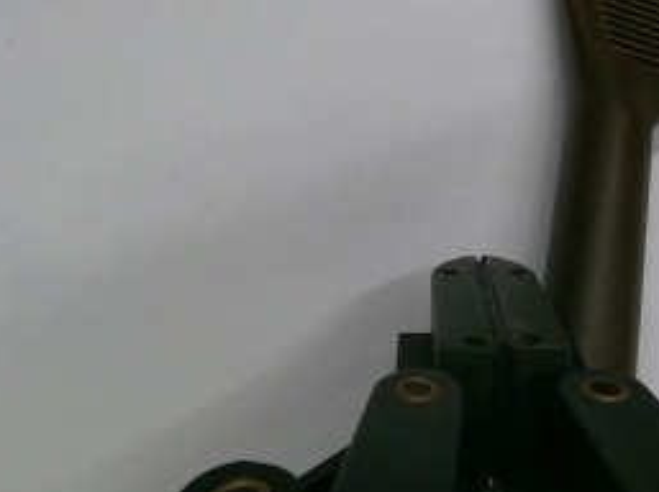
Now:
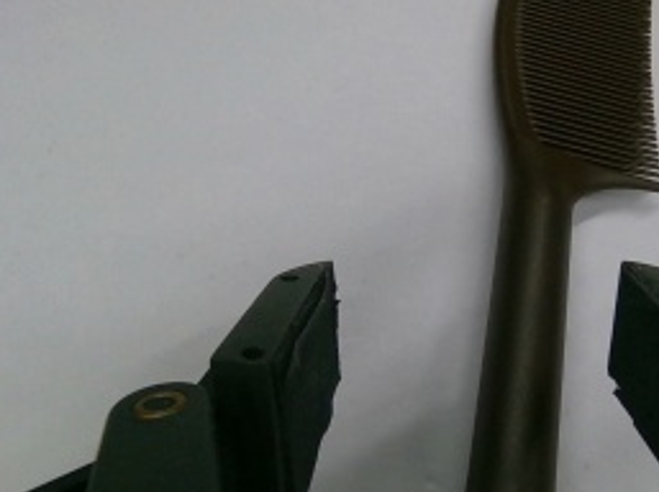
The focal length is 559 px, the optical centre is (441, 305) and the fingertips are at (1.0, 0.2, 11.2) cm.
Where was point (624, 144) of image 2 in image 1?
out of view
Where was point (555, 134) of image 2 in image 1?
[635, 44]
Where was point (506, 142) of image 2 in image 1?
[572, 46]
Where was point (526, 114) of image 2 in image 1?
[600, 16]
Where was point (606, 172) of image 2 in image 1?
out of view
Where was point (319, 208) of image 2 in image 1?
[343, 125]
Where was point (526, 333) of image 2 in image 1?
[599, 279]
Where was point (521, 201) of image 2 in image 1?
[592, 119]
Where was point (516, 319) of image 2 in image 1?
[587, 261]
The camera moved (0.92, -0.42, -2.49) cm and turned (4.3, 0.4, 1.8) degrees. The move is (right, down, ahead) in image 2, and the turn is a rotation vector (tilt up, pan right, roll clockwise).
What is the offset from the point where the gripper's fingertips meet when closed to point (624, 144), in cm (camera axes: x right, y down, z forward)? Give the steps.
In image 1: out of view, so can't triangulate
Estimated depth ≈ 16.1 cm
Right of the camera = (x − centre x) × depth / focal length = (624 − 441) × 16.1 / 559 = 5.3 cm
Down from the camera = (y − centre y) × depth / focal length = (144 − 305) × 16.1 / 559 = -4.6 cm
Offset = (right, down, depth) − fingertips = (5.3, -4.6, 16.1) − (1.0, 0.2, 11.2) = (4.3, -4.8, 4.9) cm
Between the fingers? no
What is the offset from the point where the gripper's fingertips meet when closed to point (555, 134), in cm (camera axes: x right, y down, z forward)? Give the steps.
In image 1: (635, 44)
Lens distortion: small
Corrected for the turn = (635, 44) rotated by (-4.3, -0.4, -1.8) degrees = (617, 88)
Parallax in x = 617 − 555 = 62 px
Pixels from centre = 617 − 441 = 176 px
Depth = (focal length × move right − pixels from centre × move ahead) / parallax = (559 × 0.92 − 176 × (-2.49)) / 62 = (514.28 − (-438.24)) / 62 = 952.52 / 62 = 15.4 cm
Right of the camera = (x − centre x) × depth / focal length = (555 − 441) × 15.4 / 559 = 3.1 cm
Down from the camera = (y − centre y) × depth / focal length = (134 − 305) × 15.4 / 559 = -4.7 cm
Offset = (right, down, depth) − fingertips = (3.1, -4.7, 15.4) − (1.0, 0.2, 11.2) = (2.1, -4.9, 4.2) cm
Between the fingers? no
